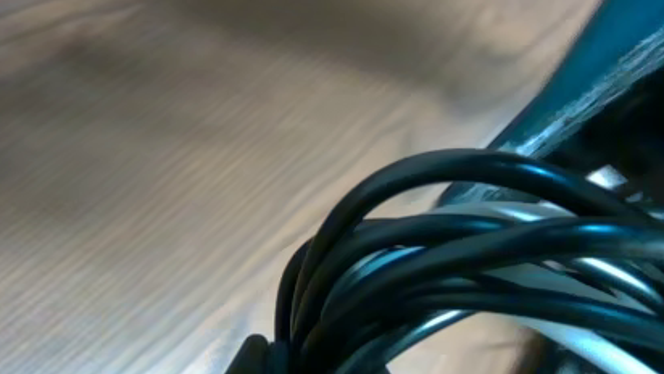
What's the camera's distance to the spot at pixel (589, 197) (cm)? 8.8 cm
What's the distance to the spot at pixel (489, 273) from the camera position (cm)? 8.0 cm
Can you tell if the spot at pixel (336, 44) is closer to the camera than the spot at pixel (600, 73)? no
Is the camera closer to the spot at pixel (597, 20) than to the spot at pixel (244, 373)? no
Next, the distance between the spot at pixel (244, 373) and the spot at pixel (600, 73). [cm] 9.3 cm
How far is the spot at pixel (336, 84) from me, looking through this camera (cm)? 38.4 cm
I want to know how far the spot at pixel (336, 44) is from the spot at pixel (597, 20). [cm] 29.2 cm
